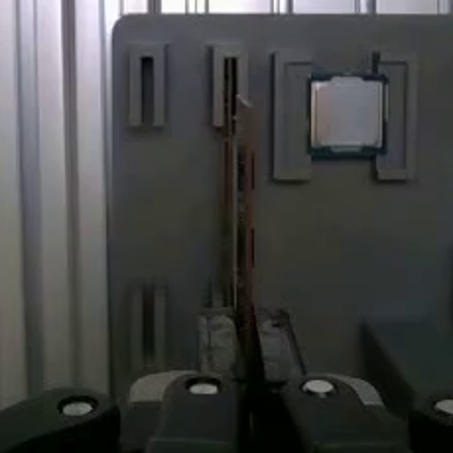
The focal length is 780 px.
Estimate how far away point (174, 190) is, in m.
0.358
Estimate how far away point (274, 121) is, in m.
0.347
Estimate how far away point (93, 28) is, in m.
0.358
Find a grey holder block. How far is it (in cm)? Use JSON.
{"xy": [396, 160], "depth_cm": 35.1}
